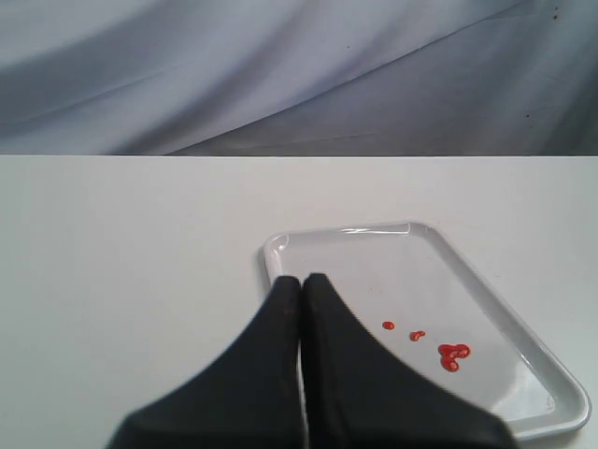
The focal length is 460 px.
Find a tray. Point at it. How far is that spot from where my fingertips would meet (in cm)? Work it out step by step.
Where the fingertips would meet: at (303, 326), depth ≈ 12.0 cm
Tray: at (397, 273), depth ≈ 43.5 cm
Ahead = object depth − fingertip depth = 43.5 − 12.0 = 31.5 cm
Right of the fingertips ≈ 9.3 cm
Down from the fingertips ≈ 3.4 cm
Distance = √(ahead² + right² + down²) = √(31.5² + 9.3² + 3.4²) = 33.0 cm
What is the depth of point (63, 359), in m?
0.341
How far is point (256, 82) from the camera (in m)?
1.065
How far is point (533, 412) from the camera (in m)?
0.308
